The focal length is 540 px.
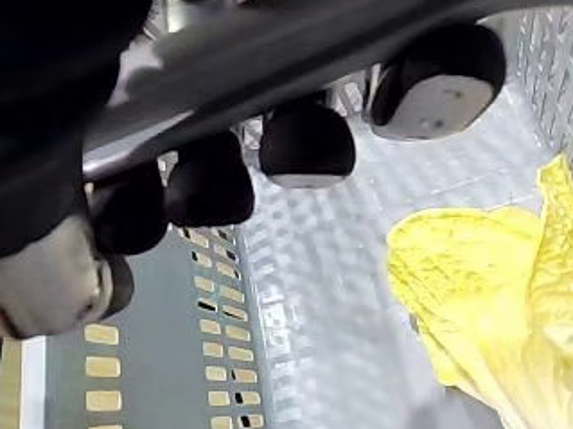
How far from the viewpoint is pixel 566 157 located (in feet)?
0.886

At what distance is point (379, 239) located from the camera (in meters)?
0.367

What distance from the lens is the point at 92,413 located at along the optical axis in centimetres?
21.2

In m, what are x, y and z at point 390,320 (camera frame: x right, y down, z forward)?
(0.061, 0.063, 0.343)

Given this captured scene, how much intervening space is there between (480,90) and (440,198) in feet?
0.905

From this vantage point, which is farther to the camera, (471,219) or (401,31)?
(471,219)

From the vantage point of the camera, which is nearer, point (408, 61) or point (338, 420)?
point (408, 61)

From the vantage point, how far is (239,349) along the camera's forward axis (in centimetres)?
33.8

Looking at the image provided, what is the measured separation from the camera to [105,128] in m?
0.088

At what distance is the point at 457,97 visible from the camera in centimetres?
9.1

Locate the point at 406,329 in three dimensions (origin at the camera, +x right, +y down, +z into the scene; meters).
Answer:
(0.069, 0.067, 0.338)

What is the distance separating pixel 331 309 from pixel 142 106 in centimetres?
29.1

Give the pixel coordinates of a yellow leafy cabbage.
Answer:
[557, 343]

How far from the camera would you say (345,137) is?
117 millimetres

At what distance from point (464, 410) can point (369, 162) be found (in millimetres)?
162

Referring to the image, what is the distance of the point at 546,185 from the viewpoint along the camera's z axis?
0.915ft

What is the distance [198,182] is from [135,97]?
3.5cm
